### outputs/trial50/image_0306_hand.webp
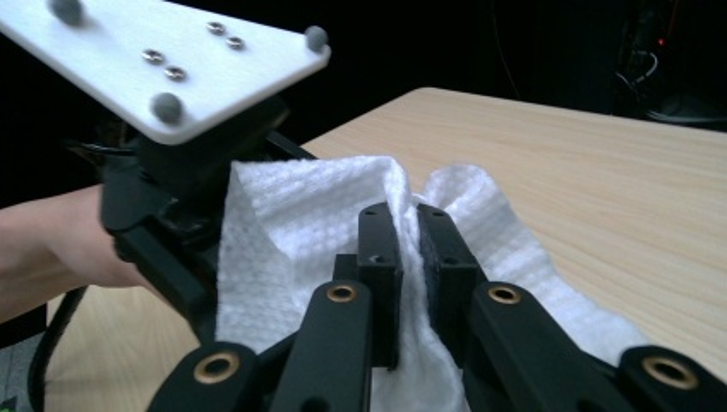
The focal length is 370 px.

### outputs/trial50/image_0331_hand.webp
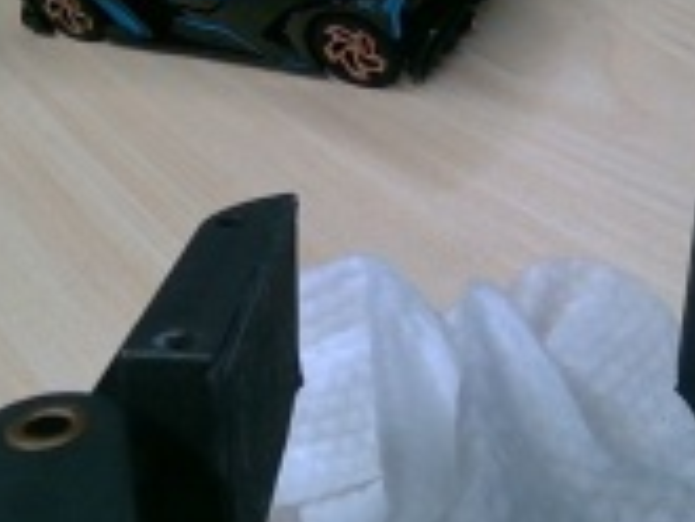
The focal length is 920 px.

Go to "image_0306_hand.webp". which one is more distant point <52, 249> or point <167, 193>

Point <52, 249>.

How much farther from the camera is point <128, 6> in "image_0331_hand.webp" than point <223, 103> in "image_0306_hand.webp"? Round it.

15 cm.

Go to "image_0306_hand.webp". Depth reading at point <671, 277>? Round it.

Approximately 25 cm.

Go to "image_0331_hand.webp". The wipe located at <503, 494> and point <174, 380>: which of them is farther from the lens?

The wipe located at <503, 494>.

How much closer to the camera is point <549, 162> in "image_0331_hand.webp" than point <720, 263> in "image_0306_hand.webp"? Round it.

5 cm.

